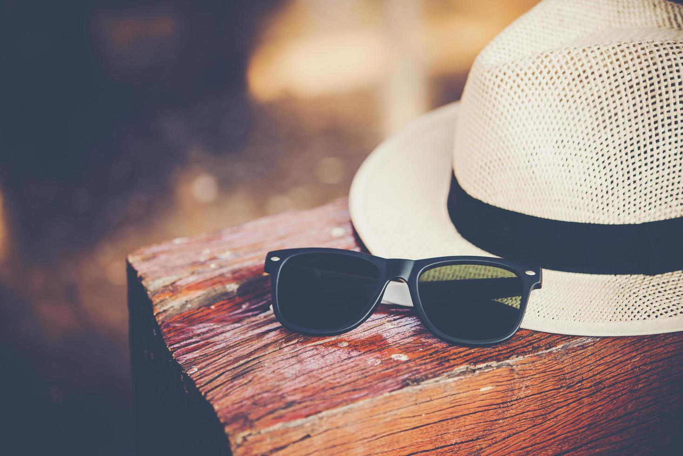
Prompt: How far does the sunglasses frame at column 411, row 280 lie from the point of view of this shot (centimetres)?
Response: 36 centimetres.

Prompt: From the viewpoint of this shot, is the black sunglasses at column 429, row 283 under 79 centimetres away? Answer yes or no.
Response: Yes.

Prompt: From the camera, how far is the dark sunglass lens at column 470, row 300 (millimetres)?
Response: 360 millimetres.

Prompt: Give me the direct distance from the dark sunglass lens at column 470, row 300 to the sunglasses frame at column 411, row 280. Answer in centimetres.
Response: 3 centimetres.

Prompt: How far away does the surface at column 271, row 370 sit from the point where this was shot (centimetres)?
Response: 33 centimetres.

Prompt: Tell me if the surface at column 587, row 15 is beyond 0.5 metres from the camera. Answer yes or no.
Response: No.

